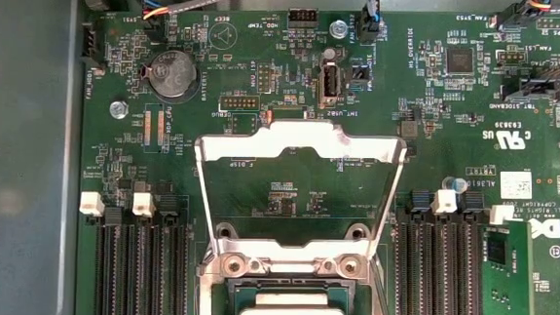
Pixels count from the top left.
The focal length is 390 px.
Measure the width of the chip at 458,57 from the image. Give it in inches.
0.4 inches.
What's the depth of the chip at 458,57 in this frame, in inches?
6.4 inches.
